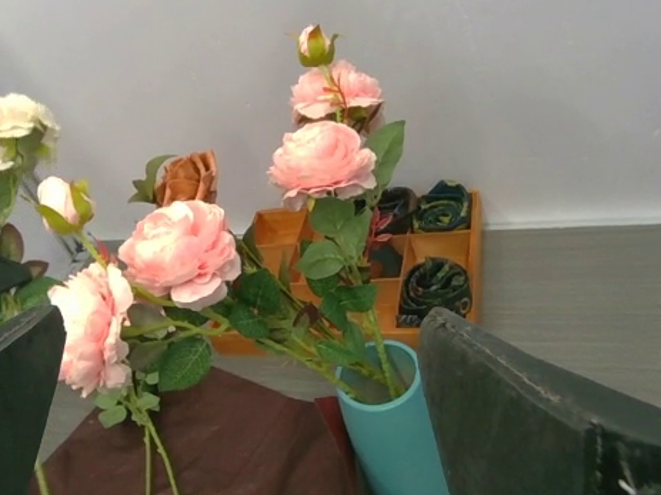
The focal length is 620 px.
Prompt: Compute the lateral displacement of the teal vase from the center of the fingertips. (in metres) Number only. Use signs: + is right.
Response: 0.112

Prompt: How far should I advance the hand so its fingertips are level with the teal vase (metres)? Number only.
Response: 0.114

